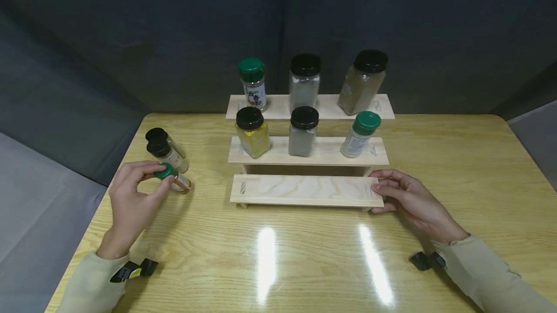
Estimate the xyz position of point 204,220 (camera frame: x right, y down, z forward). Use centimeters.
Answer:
(-14.3, 15.4, 46.0)

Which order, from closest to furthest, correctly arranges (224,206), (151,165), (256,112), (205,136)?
(256,112), (151,165), (224,206), (205,136)

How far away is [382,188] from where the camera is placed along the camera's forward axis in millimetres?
399

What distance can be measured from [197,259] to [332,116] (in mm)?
396

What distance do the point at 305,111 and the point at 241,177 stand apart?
0.691ft

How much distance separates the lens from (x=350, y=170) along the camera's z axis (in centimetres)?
48.6

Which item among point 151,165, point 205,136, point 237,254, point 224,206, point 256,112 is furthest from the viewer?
point 205,136

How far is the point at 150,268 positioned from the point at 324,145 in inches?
15.71

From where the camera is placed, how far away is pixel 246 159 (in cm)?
40.1

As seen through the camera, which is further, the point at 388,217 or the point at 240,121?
the point at 388,217

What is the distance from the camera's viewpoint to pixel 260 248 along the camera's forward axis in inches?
16.42

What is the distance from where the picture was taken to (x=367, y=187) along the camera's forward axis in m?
0.414

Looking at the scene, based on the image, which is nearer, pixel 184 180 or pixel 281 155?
pixel 281 155

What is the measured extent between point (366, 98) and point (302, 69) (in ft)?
0.377

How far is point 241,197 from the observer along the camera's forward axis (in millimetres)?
422

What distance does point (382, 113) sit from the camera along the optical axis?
36.8 cm

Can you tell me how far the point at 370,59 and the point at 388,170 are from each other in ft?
0.786

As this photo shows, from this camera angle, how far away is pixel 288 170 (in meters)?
0.508

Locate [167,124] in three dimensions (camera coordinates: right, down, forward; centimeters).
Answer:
(-30.1, -10.0, 61.8)

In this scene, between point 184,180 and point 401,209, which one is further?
point 184,180

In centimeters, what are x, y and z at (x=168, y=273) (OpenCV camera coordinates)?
(-19.7, 25.1, 40.8)

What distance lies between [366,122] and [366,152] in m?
0.100

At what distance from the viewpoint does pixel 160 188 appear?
0.375m
